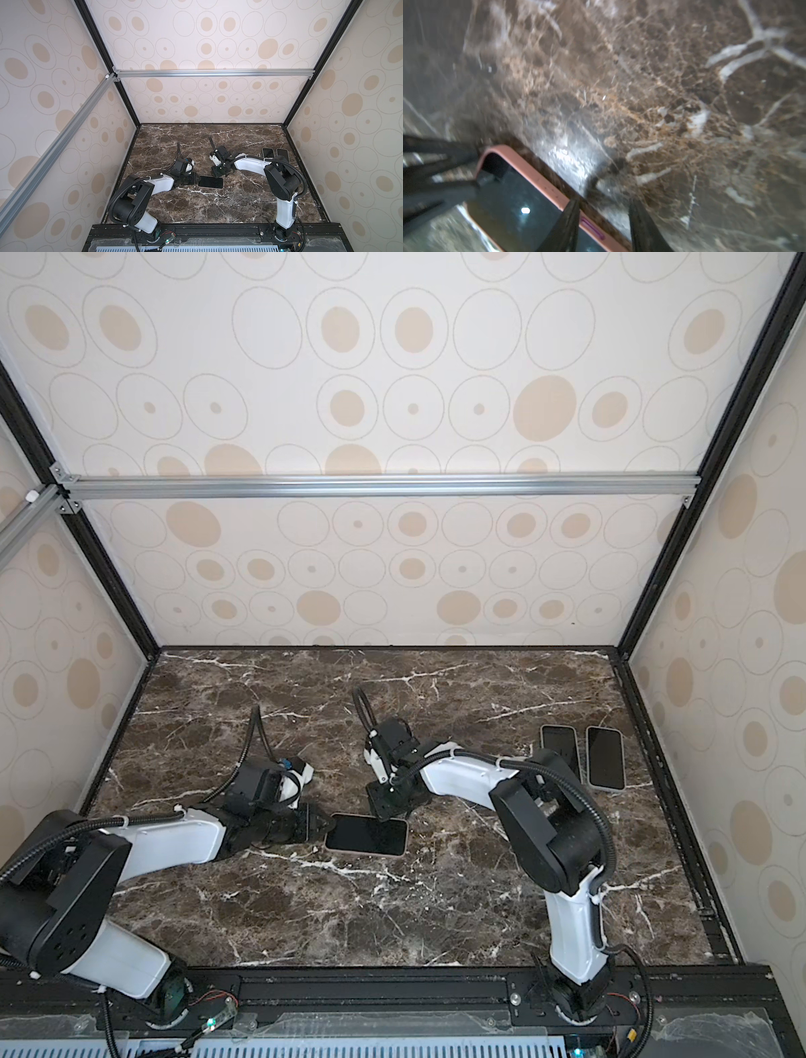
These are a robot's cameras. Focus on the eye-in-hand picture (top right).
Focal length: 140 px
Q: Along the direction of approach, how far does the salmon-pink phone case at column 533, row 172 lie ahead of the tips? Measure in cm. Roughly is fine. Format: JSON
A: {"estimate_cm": 2}
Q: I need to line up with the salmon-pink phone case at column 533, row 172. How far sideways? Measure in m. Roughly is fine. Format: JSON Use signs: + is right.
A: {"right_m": -0.05}
